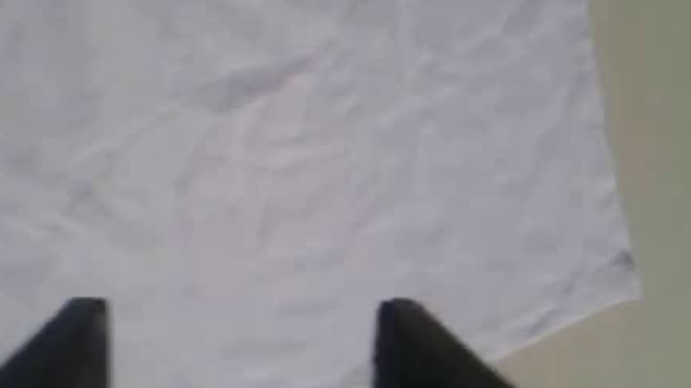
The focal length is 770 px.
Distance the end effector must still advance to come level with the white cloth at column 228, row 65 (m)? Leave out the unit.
0.225
